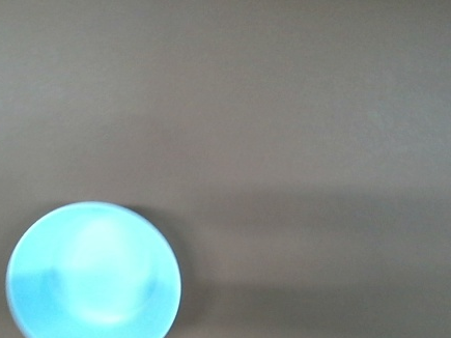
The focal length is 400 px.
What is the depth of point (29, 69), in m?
0.294
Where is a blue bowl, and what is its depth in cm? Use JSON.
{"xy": [93, 277], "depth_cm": 31.2}
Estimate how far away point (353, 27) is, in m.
0.285
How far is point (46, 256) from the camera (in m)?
0.296
